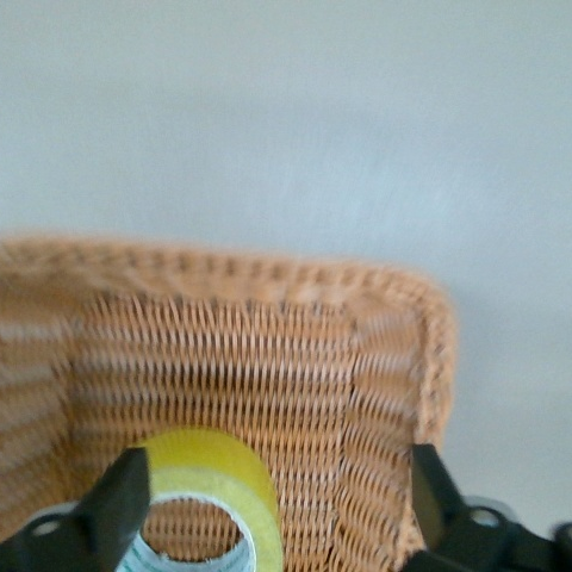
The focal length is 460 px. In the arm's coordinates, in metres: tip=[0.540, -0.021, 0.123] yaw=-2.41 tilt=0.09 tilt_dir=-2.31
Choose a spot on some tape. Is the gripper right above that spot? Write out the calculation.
Tape: at (211, 490)
Where the gripper would land: (273, 366)
Gap right in the image ≈ -0.034 m
Gap up in the image ≈ -0.051 m
Image right, in the arm's axes = (cos(yaw), sin(yaw)) = (cos(-2.41), sin(-2.41)) = (-0.744, -0.668)
Image up, in the arm's axes = (-sin(yaw), cos(yaw)) = (0.668, -0.744)
Move = gap right × image right + gap up × image up = -0.034 × (-0.744, -0.668) + (-0.051) × (0.668, -0.744) = (-0.009, 0.061) m
New position = tip + move = (0.540, -0.021) + (-0.009, 0.061) = (0.531, 0.040) m
Length of the move = √((-0.009)² + 0.061²) = 0.062 m
Lined up (within 0.02 m)? 0.062 ≥ 0.02, so no
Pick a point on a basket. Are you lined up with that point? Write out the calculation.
Basket: at (284, 286)
Where the gripper would land: (273, 366)
Gap right in the image ≈ 0.006 m
Gap up in the image ≈ 0.053 m
Image right, in the arm's axes = (cos(yaw), sin(yaw)) = (cos(-2.41), sin(-2.41)) = (-0.744, -0.668)
Image up, in the arm's axes = (-sin(yaw), cos(yaw)) = (0.668, -0.744)
Move = gap right × image right + gap up × image up = 0.006 × (-0.744, -0.668) + 0.053 × (0.668, -0.744) = (0.031, -0.043) m
New position = tip + move = (0.540, -0.021) + (0.031, -0.043) = (0.571, -0.064) m
Length of the move = √(0.031² + (-0.043)²) = 0.053 m
Lined up (within 0.02 m)? 0.053 ≥ 0.02, so no
